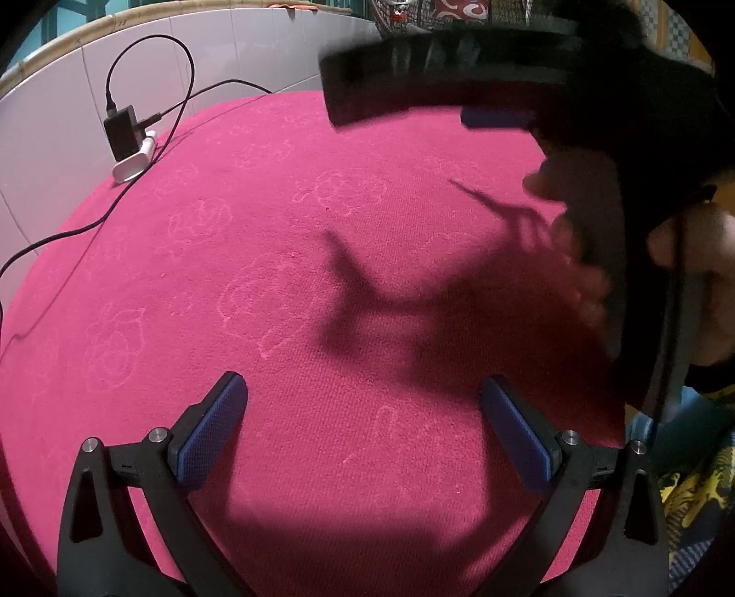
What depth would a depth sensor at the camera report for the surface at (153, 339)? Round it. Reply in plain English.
The surface at (153, 339) appears at a camera distance of 12 centimetres.
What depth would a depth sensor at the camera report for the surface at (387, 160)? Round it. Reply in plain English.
The surface at (387, 160) appears at a camera distance of 22 centimetres.
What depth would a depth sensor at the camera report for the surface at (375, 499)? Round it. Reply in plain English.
The surface at (375, 499) appears at a camera distance of 9 centimetres.
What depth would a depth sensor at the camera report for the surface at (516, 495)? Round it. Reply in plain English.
The surface at (516, 495) appears at a camera distance of 8 centimetres.
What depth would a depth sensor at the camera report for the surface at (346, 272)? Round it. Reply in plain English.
The surface at (346, 272) appears at a camera distance of 15 centimetres.
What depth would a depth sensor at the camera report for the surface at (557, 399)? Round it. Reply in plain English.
The surface at (557, 399) appears at a camera distance of 11 centimetres.
